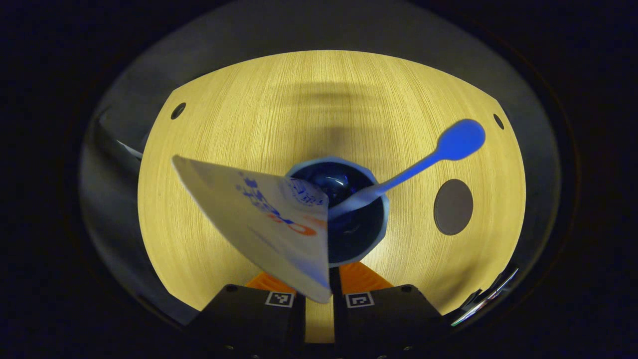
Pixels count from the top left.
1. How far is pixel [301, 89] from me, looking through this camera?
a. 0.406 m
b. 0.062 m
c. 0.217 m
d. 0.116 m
c
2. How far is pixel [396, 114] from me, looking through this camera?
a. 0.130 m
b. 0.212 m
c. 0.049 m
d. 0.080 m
b
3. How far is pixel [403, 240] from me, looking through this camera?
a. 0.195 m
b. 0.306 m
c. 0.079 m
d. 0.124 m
a
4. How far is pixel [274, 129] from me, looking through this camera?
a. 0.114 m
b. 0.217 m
b
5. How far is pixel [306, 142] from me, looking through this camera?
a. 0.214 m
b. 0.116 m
a
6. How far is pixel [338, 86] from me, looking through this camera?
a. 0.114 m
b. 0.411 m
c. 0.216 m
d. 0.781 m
c
